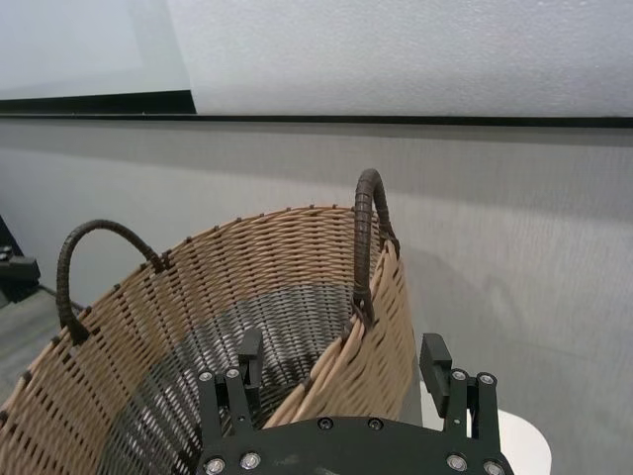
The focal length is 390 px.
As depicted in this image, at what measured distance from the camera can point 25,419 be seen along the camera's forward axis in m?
0.316

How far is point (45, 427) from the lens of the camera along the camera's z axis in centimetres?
33.4

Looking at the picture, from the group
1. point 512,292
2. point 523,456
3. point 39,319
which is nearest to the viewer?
point 523,456

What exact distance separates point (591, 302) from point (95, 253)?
1571 millimetres

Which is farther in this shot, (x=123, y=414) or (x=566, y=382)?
(x=566, y=382)

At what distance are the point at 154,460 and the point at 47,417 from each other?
0.582 feet

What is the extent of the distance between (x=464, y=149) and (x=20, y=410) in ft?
1.842

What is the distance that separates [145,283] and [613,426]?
0.723 metres

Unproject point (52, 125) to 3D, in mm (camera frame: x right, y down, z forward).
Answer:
(-825, -358, 1209)

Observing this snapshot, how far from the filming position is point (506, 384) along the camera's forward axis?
26.76 inches

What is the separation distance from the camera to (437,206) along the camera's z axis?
598mm

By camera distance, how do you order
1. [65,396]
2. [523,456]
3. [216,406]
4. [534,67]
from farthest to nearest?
1. [523,456]
2. [534,67]
3. [65,396]
4. [216,406]

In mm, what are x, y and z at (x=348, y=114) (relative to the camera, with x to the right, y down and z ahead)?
(48, -188, 586)

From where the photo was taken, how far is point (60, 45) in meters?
0.979

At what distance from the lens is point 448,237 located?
613 mm

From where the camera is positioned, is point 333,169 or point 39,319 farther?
point 39,319

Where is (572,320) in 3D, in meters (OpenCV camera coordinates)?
(0.371, 0.117, 0.561)

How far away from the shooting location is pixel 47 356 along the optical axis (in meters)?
0.353

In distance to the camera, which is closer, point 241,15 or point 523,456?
point 523,456

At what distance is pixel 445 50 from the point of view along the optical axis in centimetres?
47.2

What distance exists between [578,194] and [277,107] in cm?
45.9

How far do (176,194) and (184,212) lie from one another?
0.049m

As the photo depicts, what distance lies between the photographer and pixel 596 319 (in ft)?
1.773
